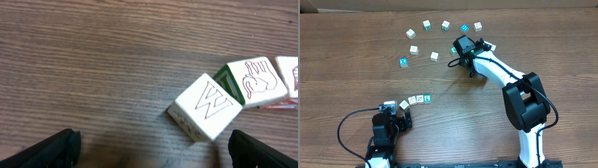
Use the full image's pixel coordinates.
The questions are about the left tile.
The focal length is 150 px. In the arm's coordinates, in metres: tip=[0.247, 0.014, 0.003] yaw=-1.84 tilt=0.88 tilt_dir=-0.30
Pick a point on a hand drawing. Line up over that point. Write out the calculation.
Hand drawing: pixel (258, 81)
Where the gripper would land: (147, 139)
Error right in the picture ~ 0.071 m
Error up in the picture ~ 0.034 m
Picture right, in the arm's axes = (cos(yaw), sin(yaw)) = (cos(-1.84), sin(-1.84)) = (-0.266, -0.964)
Picture up, in the arm's axes = (-sin(yaw), cos(yaw)) = (0.964, -0.266)
Move = error right * picture right + error up * picture up = 0.071 * (-0.266, -0.964) + 0.034 * (0.964, -0.266) = (0.014, -0.077) m
New position = tip + move = (0.247, 0.014) + (0.014, -0.077) = (0.261, -0.063) m
Distance to move = sqrt(0.014**2 + (-0.077)**2) = 0.078 m
Lined up before the move (within 0.02 m)? 0.078 >= 0.02, so no
